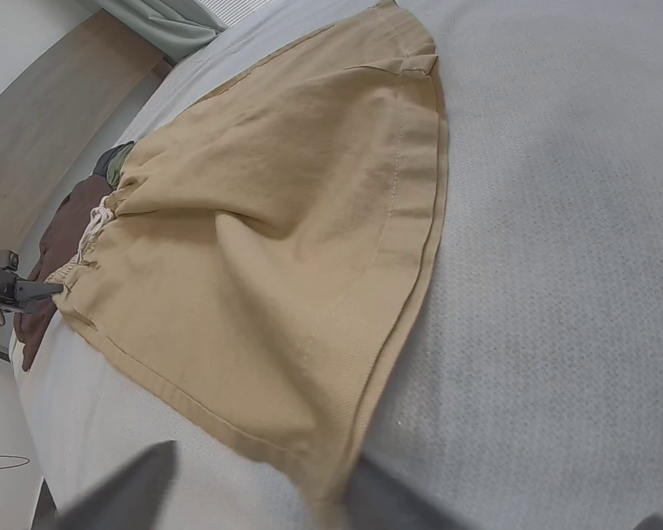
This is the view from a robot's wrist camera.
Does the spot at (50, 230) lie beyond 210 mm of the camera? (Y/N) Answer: Y
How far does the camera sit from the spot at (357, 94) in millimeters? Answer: 171 mm
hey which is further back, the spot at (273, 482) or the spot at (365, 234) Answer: The spot at (365, 234)
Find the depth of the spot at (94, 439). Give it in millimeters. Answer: 150 mm
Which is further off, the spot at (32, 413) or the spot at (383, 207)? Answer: The spot at (32, 413)
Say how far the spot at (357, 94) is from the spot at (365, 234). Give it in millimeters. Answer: 94 mm
